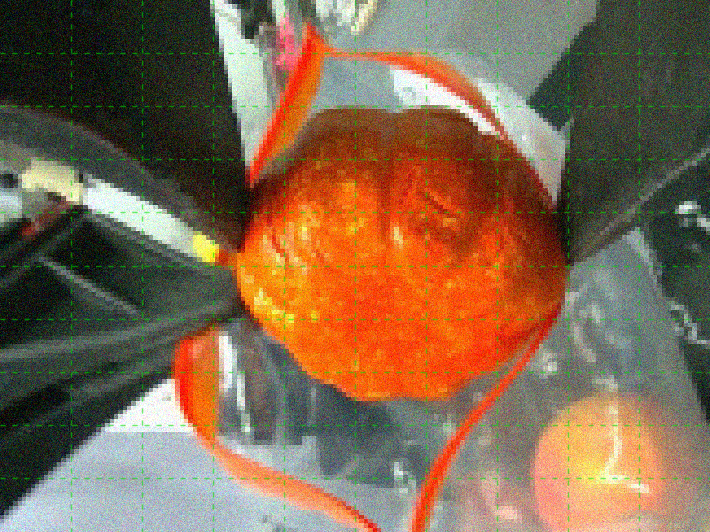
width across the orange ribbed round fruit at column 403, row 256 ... 2.7 inches
